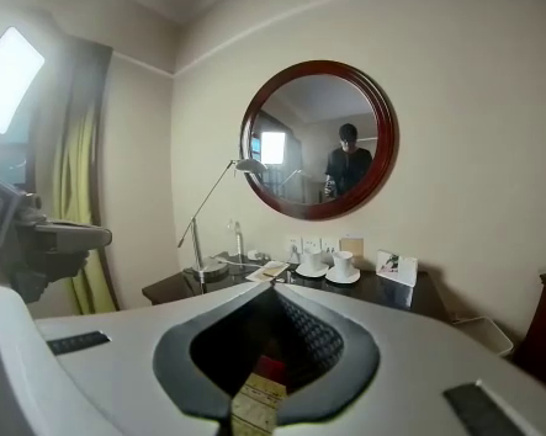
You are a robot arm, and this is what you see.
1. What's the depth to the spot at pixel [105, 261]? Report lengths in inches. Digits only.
37.9
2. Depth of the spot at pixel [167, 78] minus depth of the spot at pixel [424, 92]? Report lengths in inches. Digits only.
25.5
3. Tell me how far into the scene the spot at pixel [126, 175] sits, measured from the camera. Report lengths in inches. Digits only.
42.1
